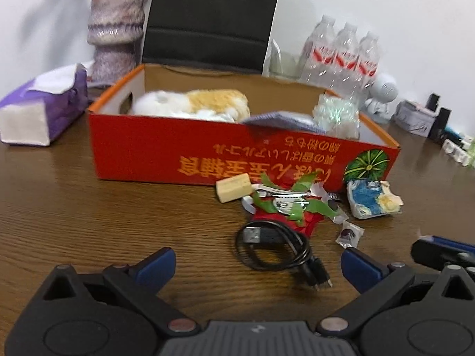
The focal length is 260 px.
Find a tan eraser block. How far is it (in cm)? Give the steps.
Pixel: (235, 188)
Opposite edges: (216, 193), (250, 183)
Size in the image = √((250 − 216)² + (193 − 183)²) = 35 px
True size ≈ 3.3 cm
Distance from the camera = focal length × true size / size in the image = 260 × 3.3 / 35 = 24.5 cm
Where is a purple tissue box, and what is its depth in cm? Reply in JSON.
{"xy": [41, 112], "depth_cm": 22.2}
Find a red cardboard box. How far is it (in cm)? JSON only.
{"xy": [191, 157], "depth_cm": 23.0}
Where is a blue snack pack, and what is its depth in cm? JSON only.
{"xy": [372, 197], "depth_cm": 27.0}
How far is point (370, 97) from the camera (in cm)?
63.9
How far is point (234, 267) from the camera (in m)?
0.185
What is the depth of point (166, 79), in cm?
38.4
